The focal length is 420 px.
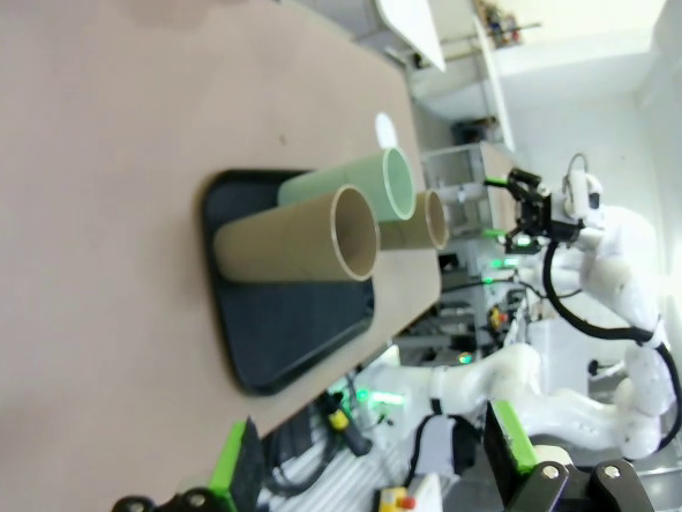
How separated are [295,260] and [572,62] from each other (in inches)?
157.35

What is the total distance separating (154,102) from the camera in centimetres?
37.9

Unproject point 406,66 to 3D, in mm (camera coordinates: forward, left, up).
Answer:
(3630, -612, 1763)

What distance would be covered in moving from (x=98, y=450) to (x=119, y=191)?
228 millimetres

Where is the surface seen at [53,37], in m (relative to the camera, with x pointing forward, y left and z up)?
(0.275, 0.255, 0.196)

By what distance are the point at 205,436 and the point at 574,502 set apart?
393 mm

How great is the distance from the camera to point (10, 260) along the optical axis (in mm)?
248

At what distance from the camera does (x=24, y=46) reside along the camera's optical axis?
0.251m

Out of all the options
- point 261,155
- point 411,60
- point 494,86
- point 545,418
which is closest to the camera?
point 261,155

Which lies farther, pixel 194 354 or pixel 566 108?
pixel 566 108

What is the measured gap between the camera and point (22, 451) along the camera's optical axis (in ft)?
0.748

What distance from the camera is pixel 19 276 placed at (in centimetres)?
25.3

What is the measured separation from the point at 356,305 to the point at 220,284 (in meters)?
0.291

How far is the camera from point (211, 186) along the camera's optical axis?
43.0 cm

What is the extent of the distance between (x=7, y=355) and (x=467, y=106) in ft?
13.477

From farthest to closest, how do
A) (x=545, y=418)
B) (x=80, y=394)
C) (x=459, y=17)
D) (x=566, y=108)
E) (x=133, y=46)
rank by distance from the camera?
(x=566, y=108)
(x=459, y=17)
(x=545, y=418)
(x=133, y=46)
(x=80, y=394)

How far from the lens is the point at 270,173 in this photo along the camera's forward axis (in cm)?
51.5

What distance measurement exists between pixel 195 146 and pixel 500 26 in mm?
3912

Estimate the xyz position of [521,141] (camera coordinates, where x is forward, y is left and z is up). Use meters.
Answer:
(4.247, -1.980, 1.264)

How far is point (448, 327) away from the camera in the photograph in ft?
8.565

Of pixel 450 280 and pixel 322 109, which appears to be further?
pixel 450 280

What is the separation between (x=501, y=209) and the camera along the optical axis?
2225 millimetres

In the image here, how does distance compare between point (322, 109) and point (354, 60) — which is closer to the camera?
point (322, 109)
